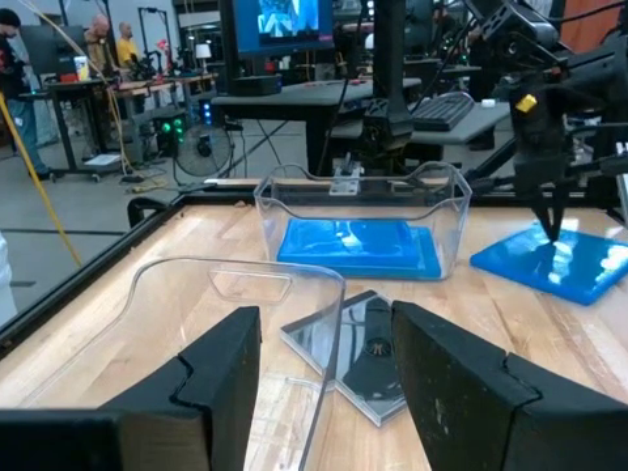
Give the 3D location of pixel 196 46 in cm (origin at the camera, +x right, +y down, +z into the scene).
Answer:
(-117.3, -188.9, 416.6)

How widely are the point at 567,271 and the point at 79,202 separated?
11.579 ft

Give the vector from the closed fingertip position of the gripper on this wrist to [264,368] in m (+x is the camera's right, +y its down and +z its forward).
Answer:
(-0.047, 0.101, 0.274)

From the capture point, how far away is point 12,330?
0.424 metres

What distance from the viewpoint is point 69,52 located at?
353.4 centimetres

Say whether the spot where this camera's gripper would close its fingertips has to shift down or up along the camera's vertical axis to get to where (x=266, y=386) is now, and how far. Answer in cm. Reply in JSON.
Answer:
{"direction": "down", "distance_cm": 11.1}

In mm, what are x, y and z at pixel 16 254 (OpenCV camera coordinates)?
(-1815, 116, 2440)

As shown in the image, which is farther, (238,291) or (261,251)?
(261,251)

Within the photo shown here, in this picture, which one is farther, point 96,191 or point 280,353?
point 96,191

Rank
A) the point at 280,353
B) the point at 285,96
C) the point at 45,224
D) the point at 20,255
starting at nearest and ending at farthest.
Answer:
the point at 280,353, the point at 285,96, the point at 20,255, the point at 45,224

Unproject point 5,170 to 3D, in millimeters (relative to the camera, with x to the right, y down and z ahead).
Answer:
(-3296, -694, 4280)

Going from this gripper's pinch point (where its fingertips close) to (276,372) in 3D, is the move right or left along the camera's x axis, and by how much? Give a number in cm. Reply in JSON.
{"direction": "left", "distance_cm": 3.6}

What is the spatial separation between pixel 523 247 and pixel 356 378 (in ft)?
1.107

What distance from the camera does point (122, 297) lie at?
1.657 feet

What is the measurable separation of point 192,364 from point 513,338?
0.415 meters

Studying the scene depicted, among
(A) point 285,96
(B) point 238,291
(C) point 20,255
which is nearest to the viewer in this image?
(B) point 238,291

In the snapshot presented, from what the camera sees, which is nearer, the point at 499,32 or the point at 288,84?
the point at 499,32

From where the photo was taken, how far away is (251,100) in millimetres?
1246

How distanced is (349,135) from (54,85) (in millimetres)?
3440

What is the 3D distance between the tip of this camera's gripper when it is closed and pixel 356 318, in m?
0.348

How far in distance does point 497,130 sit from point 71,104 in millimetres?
3941

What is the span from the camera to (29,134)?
3615 millimetres

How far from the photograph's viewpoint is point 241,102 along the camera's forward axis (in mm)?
1252

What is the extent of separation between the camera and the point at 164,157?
4.072 metres

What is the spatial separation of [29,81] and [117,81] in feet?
2.577

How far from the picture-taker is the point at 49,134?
13.669ft

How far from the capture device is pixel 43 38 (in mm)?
3464
